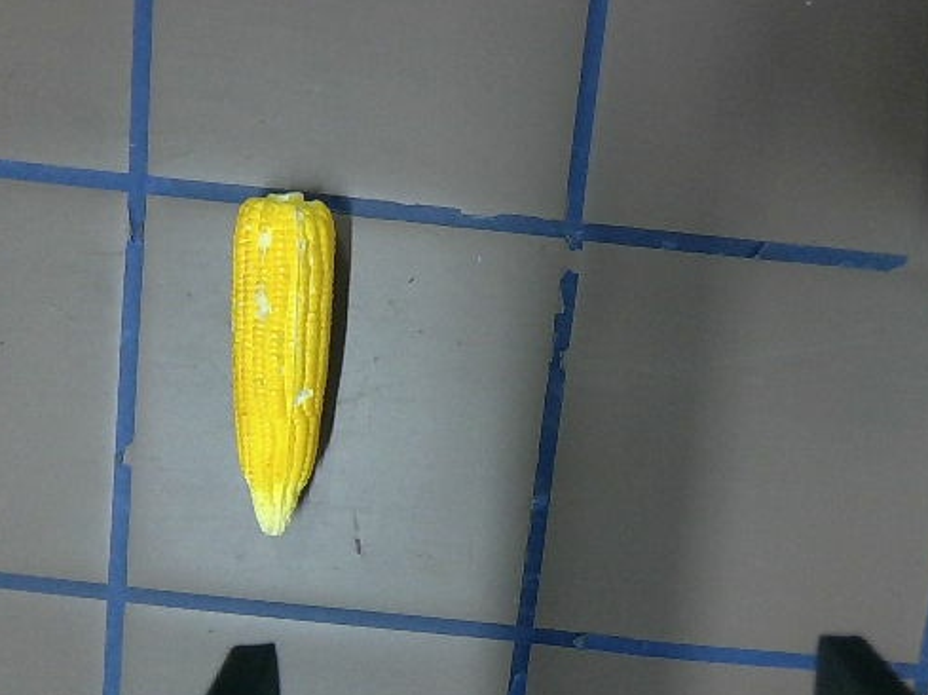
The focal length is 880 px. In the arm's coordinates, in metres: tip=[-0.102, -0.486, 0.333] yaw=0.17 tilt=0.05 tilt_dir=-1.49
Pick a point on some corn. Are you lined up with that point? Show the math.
Corn: pixel (283, 251)
Where the gripper would land: (496, 355)
Gap right in the image: about -0.107 m
Gap up in the image: about 0.062 m
Image right, in the arm's axes = (cos(yaw), sin(yaw)) = (cos(0.17), sin(0.17)) = (0.986, 0.169)
Image up, in the arm's axes = (-sin(yaw), cos(yaw)) = (-0.169, 0.986)
Move = gap right * image right + gap up * image up = -0.107 * (0.986, 0.169) + 0.062 * (-0.169, 0.986) = (-0.116, 0.043) m
New position = tip + move = (-0.102, -0.486) + (-0.116, 0.043) = (-0.218, -0.443) m
Length of the move = sqrt((-0.116)^2 + 0.043^2) = 0.124 m
Lined up (within 0.02 m)? 0.124 >= 0.02, so no
